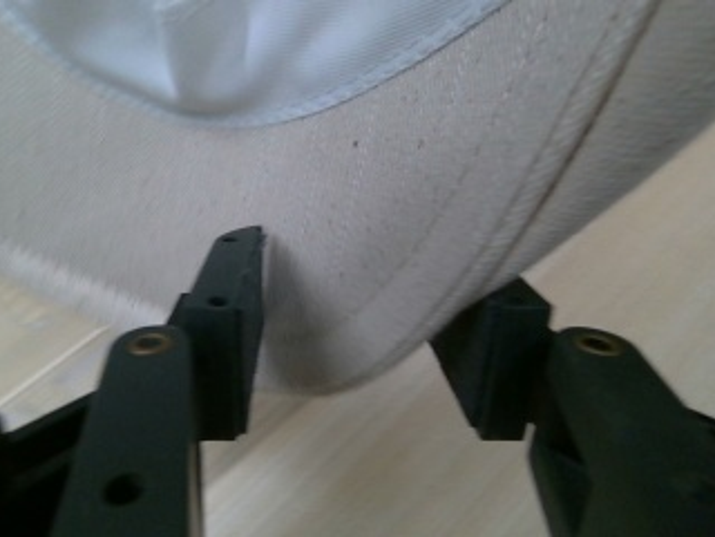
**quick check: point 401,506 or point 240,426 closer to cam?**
It's point 240,426.

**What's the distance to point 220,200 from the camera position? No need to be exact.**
Around 15 centimeters.

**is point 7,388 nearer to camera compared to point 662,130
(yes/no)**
no

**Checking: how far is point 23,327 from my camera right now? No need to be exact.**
It's about 22 centimeters away.

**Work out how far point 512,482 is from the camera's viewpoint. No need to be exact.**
The depth is 17 centimeters.

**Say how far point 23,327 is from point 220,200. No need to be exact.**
Around 15 centimeters.

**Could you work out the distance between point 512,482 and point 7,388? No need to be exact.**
They're about 22 centimeters apart.

